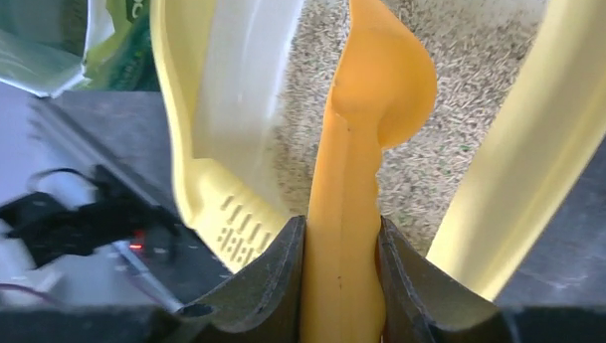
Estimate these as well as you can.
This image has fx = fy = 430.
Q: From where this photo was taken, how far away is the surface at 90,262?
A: Approximately 76.6 centimetres.
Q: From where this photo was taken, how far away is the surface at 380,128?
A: Approximately 16.5 centimetres.
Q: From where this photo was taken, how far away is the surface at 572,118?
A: Approximately 16.2 centimetres.
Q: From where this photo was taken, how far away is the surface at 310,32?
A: Approximately 37.8 centimetres.
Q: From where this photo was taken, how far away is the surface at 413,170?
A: Approximately 33.9 centimetres.
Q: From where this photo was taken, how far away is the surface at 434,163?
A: Approximately 32.6 centimetres.
